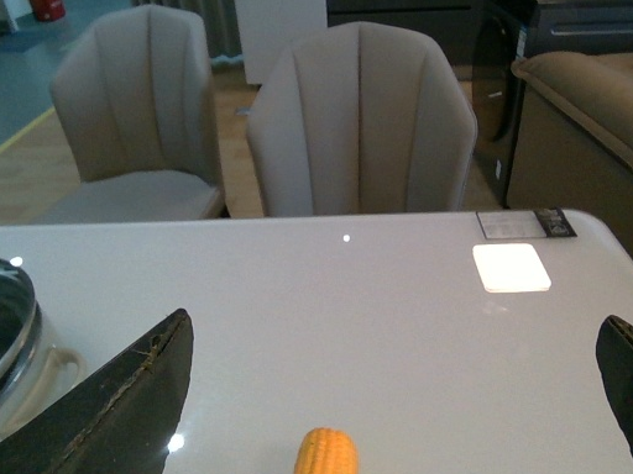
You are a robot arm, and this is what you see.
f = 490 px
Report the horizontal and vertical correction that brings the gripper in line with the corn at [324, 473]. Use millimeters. Adjust 30mm to the left and 275mm down.
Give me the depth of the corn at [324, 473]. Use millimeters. Maybe 363mm.
